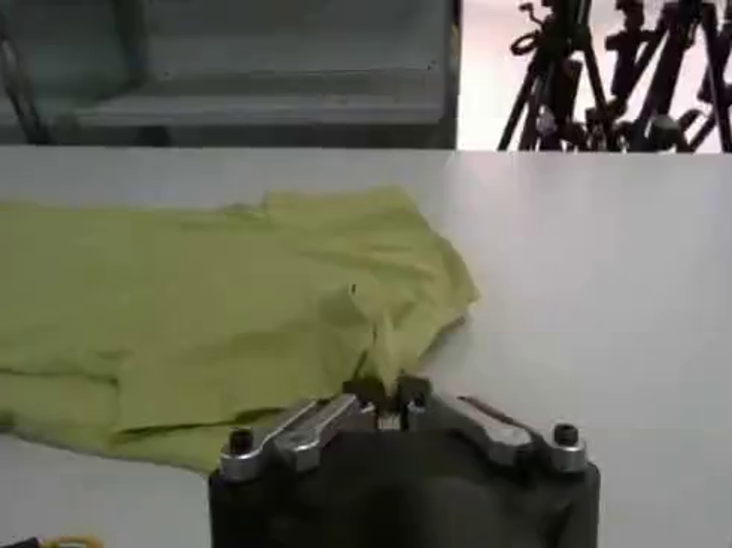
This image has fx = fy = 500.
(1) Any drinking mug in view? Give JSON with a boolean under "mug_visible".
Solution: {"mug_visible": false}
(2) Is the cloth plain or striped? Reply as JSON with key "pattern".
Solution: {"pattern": "plain"}
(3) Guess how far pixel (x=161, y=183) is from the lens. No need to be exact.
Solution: around 59 centimetres
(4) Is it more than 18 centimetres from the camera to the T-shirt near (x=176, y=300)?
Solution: yes
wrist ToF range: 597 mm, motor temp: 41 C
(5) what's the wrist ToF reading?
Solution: 597 mm
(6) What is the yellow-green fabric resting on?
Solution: The yellow-green fabric is resting on a white table.
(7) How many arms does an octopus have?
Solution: An octopus has eight arms.
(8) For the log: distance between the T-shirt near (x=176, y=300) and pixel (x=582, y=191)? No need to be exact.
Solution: around 41 centimetres
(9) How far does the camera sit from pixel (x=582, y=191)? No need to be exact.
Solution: around 52 centimetres
